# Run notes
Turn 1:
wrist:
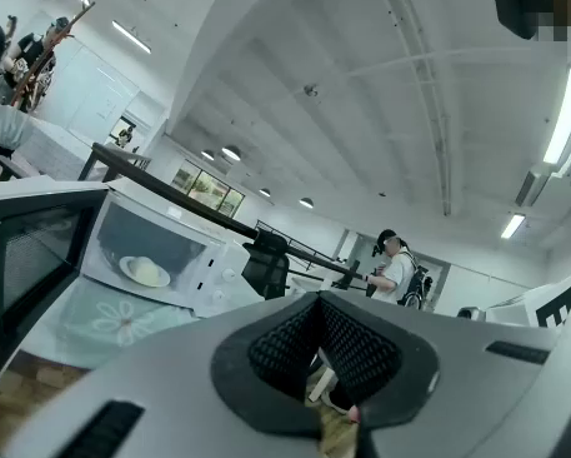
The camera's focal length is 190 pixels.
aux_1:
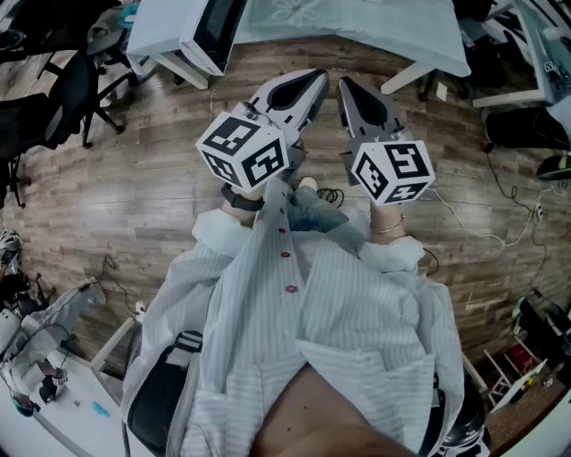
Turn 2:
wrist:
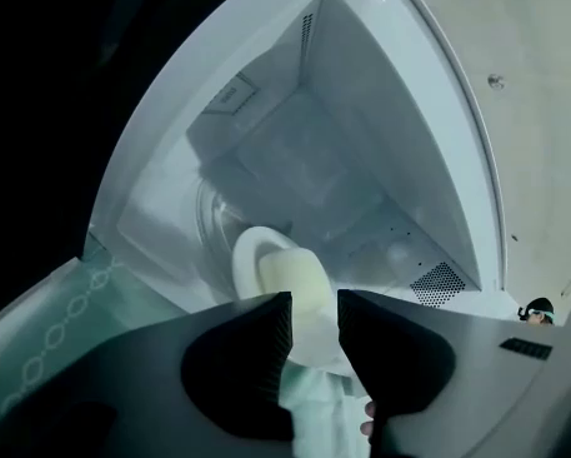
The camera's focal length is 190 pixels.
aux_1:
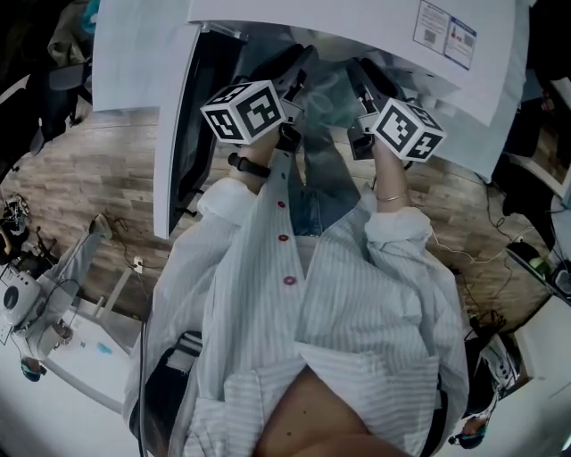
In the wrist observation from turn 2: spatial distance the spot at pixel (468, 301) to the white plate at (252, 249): 0.243 m
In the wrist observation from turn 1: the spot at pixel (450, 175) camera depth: 2.758 m
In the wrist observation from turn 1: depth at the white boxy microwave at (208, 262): 0.565 m
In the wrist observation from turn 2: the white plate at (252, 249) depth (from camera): 0.191 m
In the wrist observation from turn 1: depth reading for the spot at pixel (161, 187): 1.048 m
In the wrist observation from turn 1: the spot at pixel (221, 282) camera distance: 0.571 m
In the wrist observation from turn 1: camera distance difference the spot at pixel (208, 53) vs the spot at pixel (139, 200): 0.894 m
